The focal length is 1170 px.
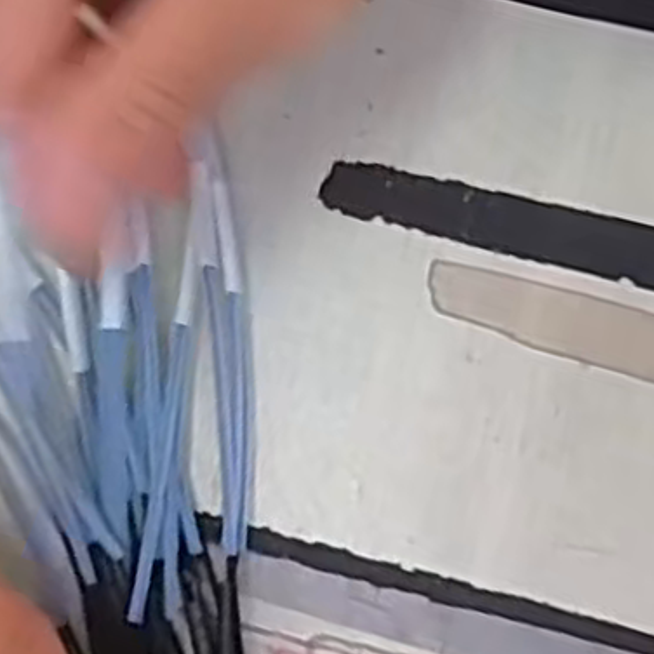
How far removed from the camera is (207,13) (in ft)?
0.59

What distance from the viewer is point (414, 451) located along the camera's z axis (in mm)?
249

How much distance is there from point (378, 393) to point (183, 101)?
91 mm

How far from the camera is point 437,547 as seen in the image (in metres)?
0.24

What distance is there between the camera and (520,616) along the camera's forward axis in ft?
0.80

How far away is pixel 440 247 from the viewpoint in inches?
10.12

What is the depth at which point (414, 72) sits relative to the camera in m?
0.27

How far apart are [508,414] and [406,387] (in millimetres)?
22

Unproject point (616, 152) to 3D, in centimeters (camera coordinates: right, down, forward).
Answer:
(6.6, -4.0, 26.3)

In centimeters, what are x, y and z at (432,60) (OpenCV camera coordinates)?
(2.4, -6.2, 26.6)

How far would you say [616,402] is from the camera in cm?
25.1

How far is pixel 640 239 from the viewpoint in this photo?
0.26 metres

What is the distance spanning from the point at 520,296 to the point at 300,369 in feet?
0.17

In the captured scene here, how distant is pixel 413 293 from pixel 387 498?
4.4cm

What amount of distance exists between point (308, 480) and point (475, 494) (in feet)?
0.11

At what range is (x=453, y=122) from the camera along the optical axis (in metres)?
0.26

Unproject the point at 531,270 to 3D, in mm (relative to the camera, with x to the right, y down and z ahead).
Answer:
(45, -13, 256)

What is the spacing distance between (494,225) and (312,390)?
54 millimetres
